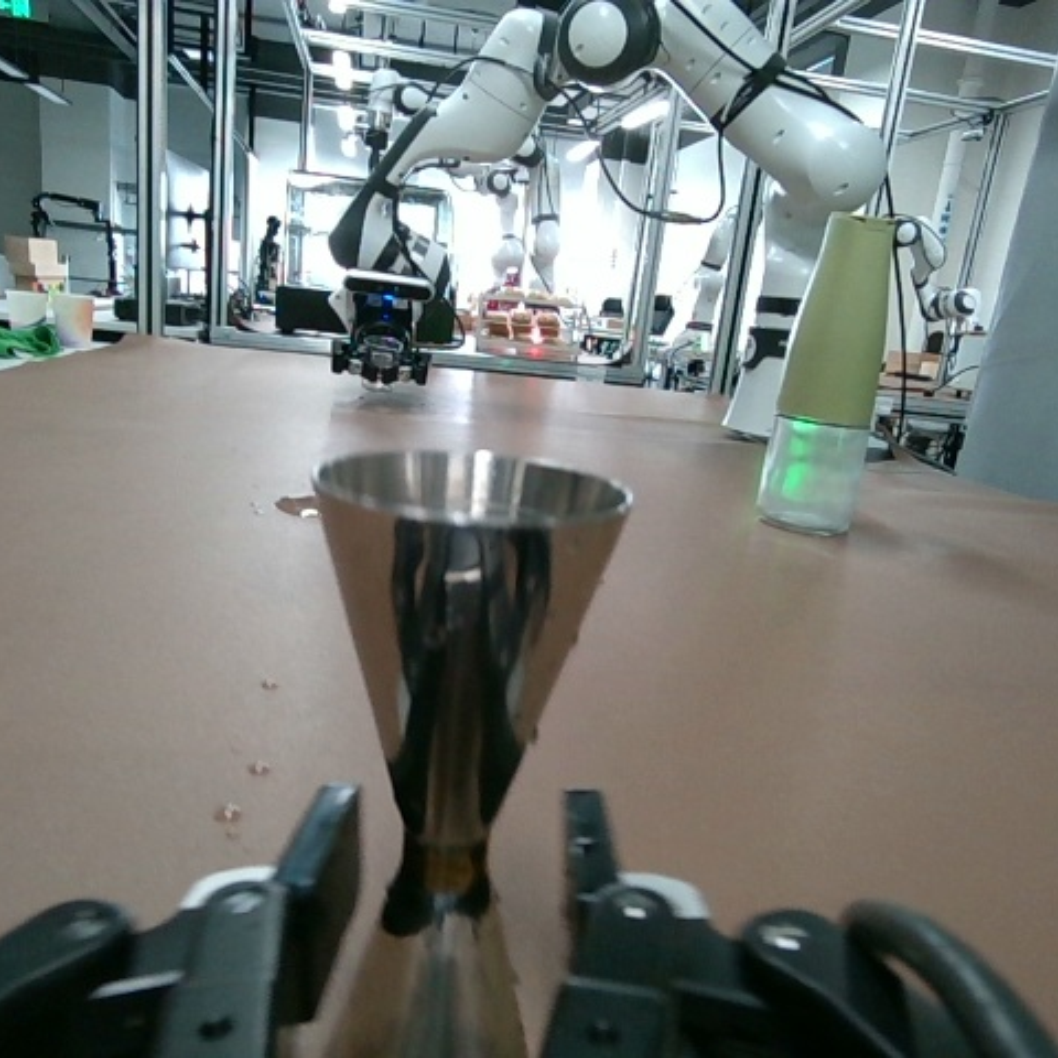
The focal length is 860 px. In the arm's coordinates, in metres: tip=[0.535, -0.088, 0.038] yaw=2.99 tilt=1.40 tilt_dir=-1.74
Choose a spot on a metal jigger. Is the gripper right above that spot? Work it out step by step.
Metal jigger: at (470, 556)
Where the gripper would land: (459, 861)
Error right in the image: about -0.001 m
Error up in the image: about -0.038 m, ignoring height (the point only appears above the landing spot because of the viewpoint)
Image right, in the arm's axes = (cos(yaw), sin(yaw)) = (cos(2.99), sin(2.99)) = (-0.989, 0.151)
Image up, in the arm's axes = (-sin(yaw), cos(yaw)) = (-0.151, -0.989)
Move = error right * image right + error up * image up = -0.001 * (-0.989, 0.151) + (-0.038) * (-0.151, -0.989) = (0.007, 0.037) m
Goal = tip + move = (0.535, -0.088) + (0.007, 0.037) = (0.542, -0.051) m
Distance to move = sqrt(0.007^2 + 0.037^2) = 0.038 m
Lined up (within 0.02 m)? 0.038 >= 0.02, so no
